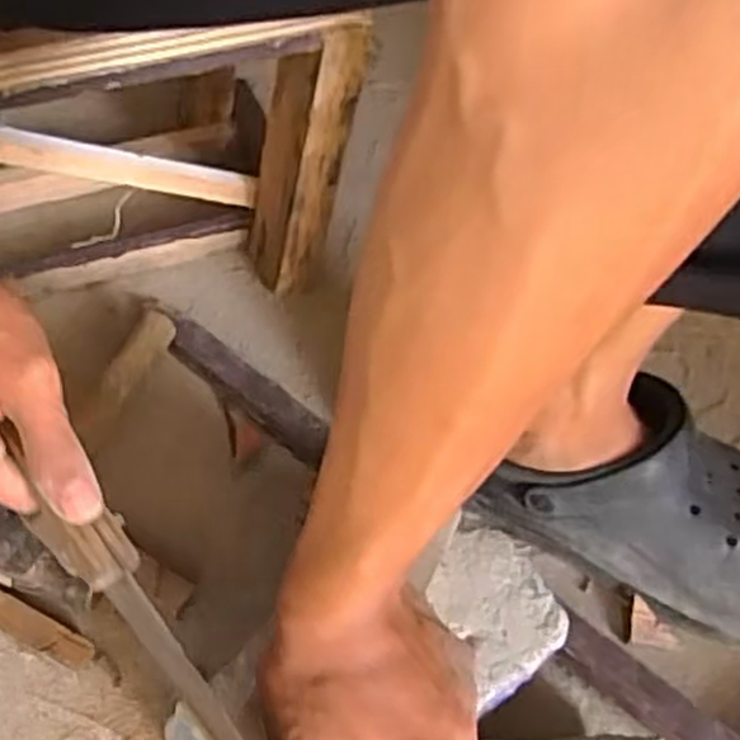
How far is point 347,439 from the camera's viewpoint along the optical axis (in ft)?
0.959

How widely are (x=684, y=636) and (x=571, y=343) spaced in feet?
1.235

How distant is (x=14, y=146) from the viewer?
545 mm

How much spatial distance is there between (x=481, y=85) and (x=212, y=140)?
0.585 m

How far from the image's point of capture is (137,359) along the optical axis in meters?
0.577

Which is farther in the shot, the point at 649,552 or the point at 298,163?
the point at 298,163

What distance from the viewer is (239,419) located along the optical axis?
1.955 feet

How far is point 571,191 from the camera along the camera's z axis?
0.702 feet

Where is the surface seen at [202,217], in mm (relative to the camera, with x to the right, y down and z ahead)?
(-126, -106, 673)

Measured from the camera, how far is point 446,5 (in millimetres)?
210

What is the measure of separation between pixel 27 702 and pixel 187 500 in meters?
0.176

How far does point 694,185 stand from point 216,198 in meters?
0.486

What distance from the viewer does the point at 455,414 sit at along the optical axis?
257mm

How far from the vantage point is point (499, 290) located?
232mm

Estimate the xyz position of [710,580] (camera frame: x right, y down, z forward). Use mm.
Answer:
(184, 122, 526)

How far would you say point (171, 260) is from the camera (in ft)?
2.230

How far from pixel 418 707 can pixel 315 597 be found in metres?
0.063

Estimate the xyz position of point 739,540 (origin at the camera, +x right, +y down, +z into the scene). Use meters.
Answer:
(0.199, 0.100, 0.533)
